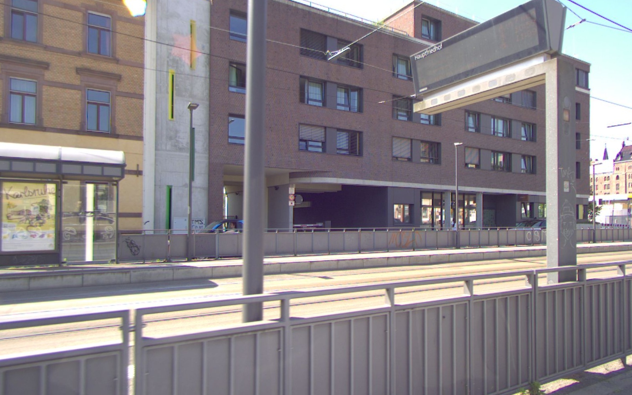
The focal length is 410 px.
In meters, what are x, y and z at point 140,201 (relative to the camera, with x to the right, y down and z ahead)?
(-9.05, 0.19, 21.19)

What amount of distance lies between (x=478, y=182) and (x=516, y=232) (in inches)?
543

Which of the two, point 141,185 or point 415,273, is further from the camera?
point 141,185

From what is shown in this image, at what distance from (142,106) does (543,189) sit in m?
21.3

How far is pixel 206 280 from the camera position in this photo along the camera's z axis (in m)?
10.1

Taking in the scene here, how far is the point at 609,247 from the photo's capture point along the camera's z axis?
2162cm

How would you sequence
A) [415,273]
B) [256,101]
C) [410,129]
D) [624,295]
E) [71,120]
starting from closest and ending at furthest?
1. [256,101]
2. [624,295]
3. [415,273]
4. [71,120]
5. [410,129]

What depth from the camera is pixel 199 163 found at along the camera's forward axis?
22976 millimetres

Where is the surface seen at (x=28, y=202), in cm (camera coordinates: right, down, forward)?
(-750, 13, 1073)

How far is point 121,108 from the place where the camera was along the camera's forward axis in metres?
20.9

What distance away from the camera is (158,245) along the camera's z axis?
1239 cm

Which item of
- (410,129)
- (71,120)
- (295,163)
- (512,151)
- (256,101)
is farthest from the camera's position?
(512,151)

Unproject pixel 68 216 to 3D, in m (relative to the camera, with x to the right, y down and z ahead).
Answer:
(-11.79, 0.90, 19.59)

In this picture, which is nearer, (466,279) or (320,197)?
(466,279)

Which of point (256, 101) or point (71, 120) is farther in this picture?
point (71, 120)

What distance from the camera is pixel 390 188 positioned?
29.6 meters

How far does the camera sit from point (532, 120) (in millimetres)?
38581

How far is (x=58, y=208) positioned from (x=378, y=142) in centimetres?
2162

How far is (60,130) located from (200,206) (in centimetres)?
747

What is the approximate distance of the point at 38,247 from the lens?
10768 millimetres

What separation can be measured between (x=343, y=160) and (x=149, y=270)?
18837 mm

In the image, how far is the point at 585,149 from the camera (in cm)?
4327

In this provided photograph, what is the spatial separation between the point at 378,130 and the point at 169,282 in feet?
71.5
